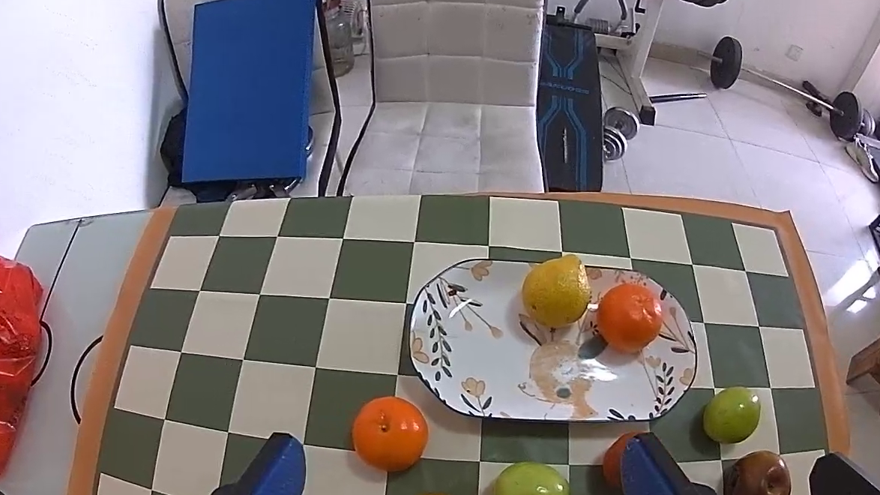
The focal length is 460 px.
<question>Out of the brighter orange fruit at <388, 429> and the floral plate at <480, 355>, which one is the farther away? Reply in plain English.</question>
<answer>The more distant is the floral plate.</answer>
<question>13 centimetres wide hole, the brighter orange fruit at <388, 429> pass or not
(yes/no)</question>
<answer>Yes.</answer>
